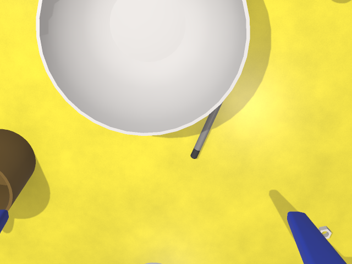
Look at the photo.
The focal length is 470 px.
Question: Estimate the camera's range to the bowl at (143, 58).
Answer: 47.0 cm

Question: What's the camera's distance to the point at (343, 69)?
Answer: 47.4 cm

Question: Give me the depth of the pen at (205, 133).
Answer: 49.5 cm

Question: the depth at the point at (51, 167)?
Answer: 52.4 cm

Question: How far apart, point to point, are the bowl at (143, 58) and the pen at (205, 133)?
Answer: 10.0 cm

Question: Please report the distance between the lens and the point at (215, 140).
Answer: 50.6 cm

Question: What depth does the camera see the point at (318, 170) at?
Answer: 51.7 cm

